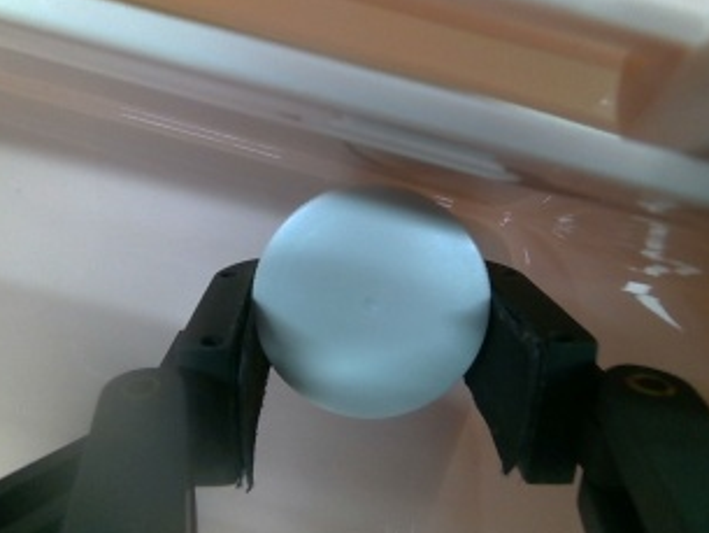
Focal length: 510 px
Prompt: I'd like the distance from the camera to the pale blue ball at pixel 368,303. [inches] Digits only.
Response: 3.3

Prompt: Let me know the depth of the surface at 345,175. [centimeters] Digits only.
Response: 16.2

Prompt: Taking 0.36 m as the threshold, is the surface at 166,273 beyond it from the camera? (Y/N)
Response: N

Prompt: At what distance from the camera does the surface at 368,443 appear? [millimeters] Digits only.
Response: 179

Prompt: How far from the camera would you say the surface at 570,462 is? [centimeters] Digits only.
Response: 7.8

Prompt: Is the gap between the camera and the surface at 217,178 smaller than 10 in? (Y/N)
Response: Y

